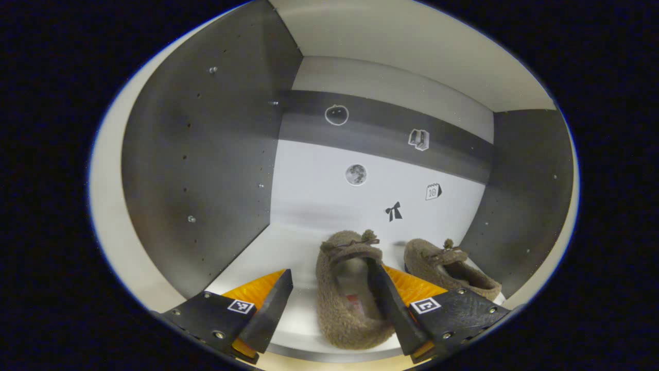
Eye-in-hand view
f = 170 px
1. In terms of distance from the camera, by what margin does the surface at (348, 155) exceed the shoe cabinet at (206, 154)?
0.16m.
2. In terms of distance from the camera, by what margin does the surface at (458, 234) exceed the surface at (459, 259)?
0.14m.
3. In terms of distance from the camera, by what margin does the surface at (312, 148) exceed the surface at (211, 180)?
0.15m.
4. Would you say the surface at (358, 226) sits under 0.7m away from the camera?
Yes.
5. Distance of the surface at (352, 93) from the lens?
0.26m.
